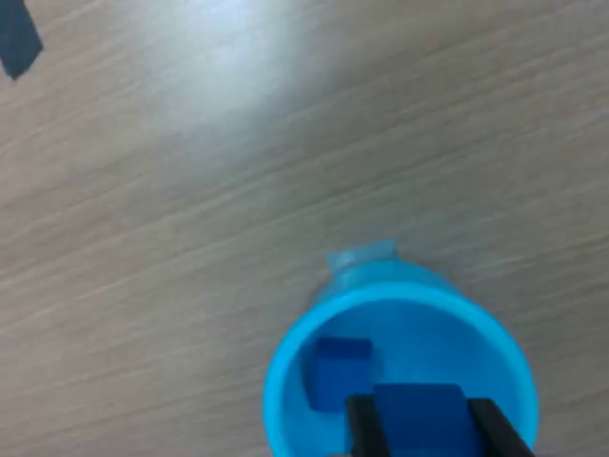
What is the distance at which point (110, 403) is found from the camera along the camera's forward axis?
0.312m

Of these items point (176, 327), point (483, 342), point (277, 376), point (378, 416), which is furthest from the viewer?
point (176, 327)

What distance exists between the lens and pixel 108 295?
0.990 ft

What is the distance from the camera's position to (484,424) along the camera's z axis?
14.1cm

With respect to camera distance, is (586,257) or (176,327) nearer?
(586,257)

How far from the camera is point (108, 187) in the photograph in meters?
0.292

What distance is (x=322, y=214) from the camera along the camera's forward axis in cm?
28.2

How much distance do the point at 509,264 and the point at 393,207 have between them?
2.38 inches

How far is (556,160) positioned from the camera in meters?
0.265

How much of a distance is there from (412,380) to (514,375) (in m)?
0.083

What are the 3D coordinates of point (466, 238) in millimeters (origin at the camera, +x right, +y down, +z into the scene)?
(77, 4, 276)

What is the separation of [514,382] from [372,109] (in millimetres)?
133

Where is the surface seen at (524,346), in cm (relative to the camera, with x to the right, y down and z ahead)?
(10.6, 5.6, 28.1)

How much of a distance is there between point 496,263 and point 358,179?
76 millimetres

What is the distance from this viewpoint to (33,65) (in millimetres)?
285

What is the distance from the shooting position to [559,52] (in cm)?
25.7

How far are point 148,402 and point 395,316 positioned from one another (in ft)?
0.455

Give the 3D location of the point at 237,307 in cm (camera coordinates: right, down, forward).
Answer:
(-3.4, 3.9, 29.5)

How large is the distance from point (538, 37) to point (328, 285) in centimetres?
14.4

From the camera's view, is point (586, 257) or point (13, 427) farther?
point (13, 427)

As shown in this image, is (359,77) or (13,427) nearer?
(359,77)

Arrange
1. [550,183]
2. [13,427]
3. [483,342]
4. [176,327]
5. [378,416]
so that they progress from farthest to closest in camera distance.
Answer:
[13,427], [176,327], [550,183], [483,342], [378,416]

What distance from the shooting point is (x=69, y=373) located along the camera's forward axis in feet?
1.023
